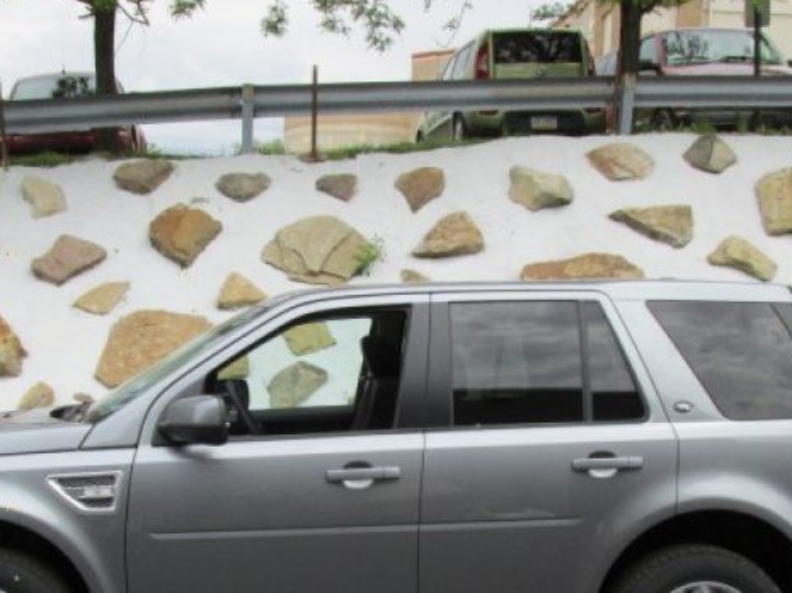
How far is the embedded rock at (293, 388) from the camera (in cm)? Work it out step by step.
Edges: (270, 406), (317, 366)
Actual span ~ 33.0 cm
Span in the image = sqrt((317 - 270)**2 + (406 - 366)**2) = 62 px
Focal length ~ 1120 px
Depth = focal length * actual span / span in the image = 1120 * 33.0 / 62 = 596.1 cm
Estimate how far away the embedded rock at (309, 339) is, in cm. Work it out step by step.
Edges: (286, 346), (331, 331)
Actual span ~ 23.0 cm
Span in the image = sqrt((331 - 286)**2 + (346 - 331)**2) = 47 px
Depth = focal length * actual span / span in the image = 1120 * 23.0 / 47 = 548.1 cm
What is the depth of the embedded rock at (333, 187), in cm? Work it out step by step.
Edges: (315, 187), (357, 187)
Actual span ~ 38.4 cm
Span in the image = 357 - 315 = 42 px
Depth = focal length * actual span / span in the image = 1120 * 38.4 / 42 = 1024.0 cm
